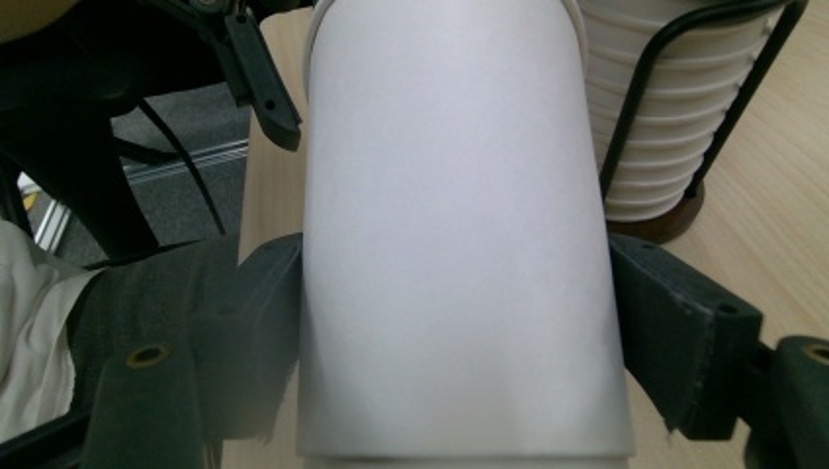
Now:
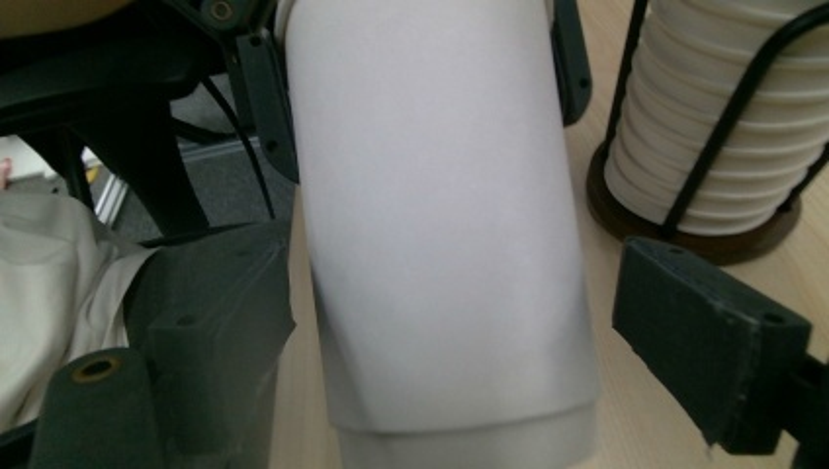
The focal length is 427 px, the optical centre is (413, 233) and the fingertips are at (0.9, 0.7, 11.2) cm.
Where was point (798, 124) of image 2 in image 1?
[687, 116]
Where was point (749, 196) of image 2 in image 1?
[657, 183]
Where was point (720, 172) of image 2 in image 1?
[628, 163]
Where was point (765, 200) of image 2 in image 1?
[672, 186]
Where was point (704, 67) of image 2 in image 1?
[602, 68]
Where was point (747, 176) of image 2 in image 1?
[653, 166]
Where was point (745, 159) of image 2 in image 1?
[648, 150]
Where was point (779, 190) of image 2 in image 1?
[682, 176]
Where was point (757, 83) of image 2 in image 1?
[645, 82]
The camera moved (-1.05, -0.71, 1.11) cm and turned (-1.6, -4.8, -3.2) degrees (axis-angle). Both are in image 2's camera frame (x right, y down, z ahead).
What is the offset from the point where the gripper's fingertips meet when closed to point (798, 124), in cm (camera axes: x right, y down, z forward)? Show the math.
In image 1: (687, 116)
Lens distortion: small
Corrected for the turn = (687, 116) rotated by (1.6, 4.8, 3.2) degrees = (750, 113)
Disparity in x = 750 - 798 = -48 px
Pixels from centre = 750 - 413 = 337 px
Depth = (focal length * move right - pixels from centre * move ahead) / disparity = (427 * (-1.05) - 337 * 1.11) / (-48) = (-448.35 - 374.07) / (-48) = -822.42 / (-48) = 17.1 cm
Right of the camera ~ 15.6 cm
Down from the camera ~ -4.4 cm
Offset = (right, down, depth) - fingertips = (15.6, -4.4, 17.1) - (0.9, 0.7, 11.2) = (14.7, -5.1, 5.9) cm
Would the fingertips close on that exact spot? no
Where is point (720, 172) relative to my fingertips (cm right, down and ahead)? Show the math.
In image 1: (628, 163)
Lens distortion: small
Corrected for the turn = (628, 163) rotated by (1.6, 4.8, 3.2) degrees = (680, 161)
Disparity in x = 680 - 720 = -40 px
Pixels from centre = 680 - 413 = 267 px
Depth = (focal length * move right - pixels from centre * move ahead) / disparity = (427 * (-1.05) - 267 * 1.11) / (-40) = (-448.35 - 296.37) / (-40) = -744.72 / (-40) = 18.6 cm
Right of the camera = (x - centre x) * depth / focal length = (720 - 413) * 18.6 / 427 = 13.4 cm
Down from the camera = (y - centre y) * depth / focal length = (172 - 233) * 18.6 / 427 = -2.7 cm
Offset = (right, down, depth) - fingertips = (13.4, -2.7, 18.6) - (0.9, 0.7, 11.2) = (12.5, -3.4, 7.4) cm
Would the fingertips close on that exact spot? no
